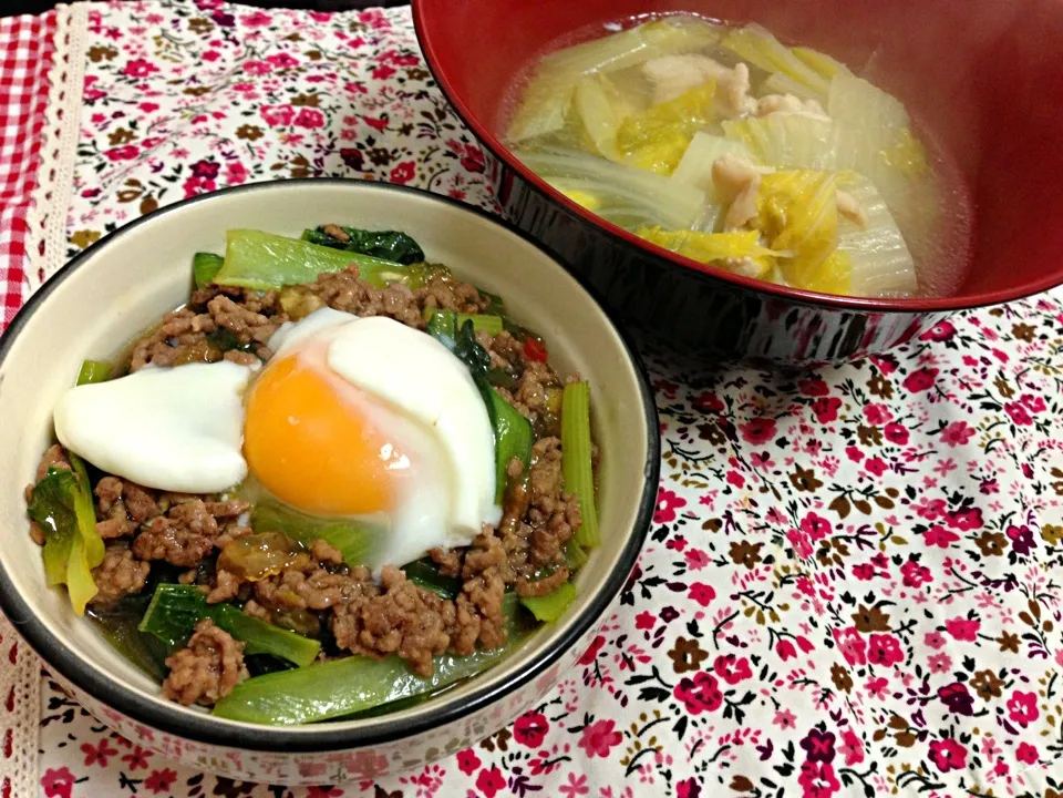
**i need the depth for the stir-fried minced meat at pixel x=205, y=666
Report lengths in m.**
0.23 m

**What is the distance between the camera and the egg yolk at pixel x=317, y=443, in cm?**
25 cm

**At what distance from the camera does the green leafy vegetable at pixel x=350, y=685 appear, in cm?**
24 cm

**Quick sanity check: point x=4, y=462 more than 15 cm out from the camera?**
yep

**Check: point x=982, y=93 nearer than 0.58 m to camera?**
yep

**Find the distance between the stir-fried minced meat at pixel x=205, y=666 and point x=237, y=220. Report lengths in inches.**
5 in

